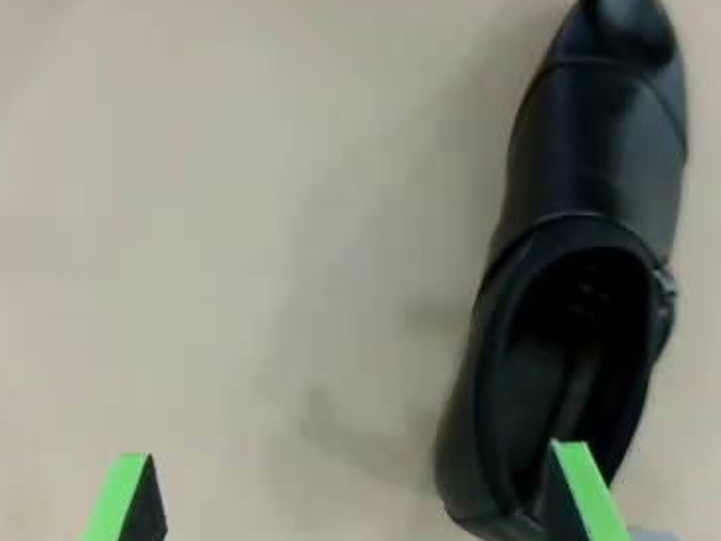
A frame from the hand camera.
Looking through the camera, the loose shoe at (x=577, y=265) is about 0.268m away.
The surface at (x=552, y=76) sits 0.314m from the camera.
The surface at (x=473, y=520) is at a depth of 0.267m.
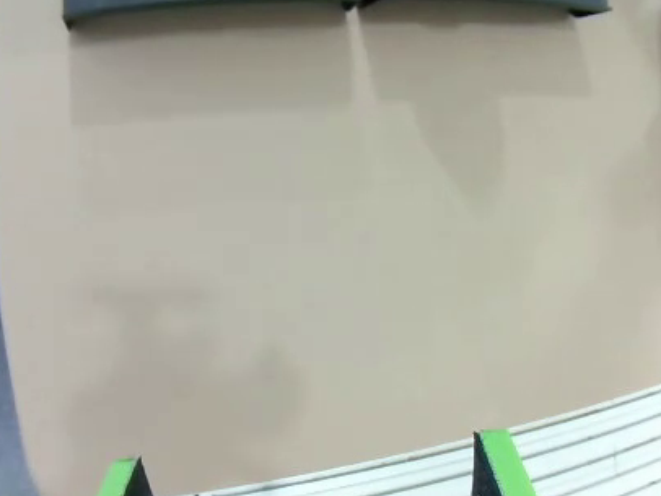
Looking through the camera, the surface at (x=394, y=239) is about 0.458m away.
The surface at (x=368, y=270) sits 0.451m from the camera.
The surface at (x=261, y=319) is at a depth of 0.431m.
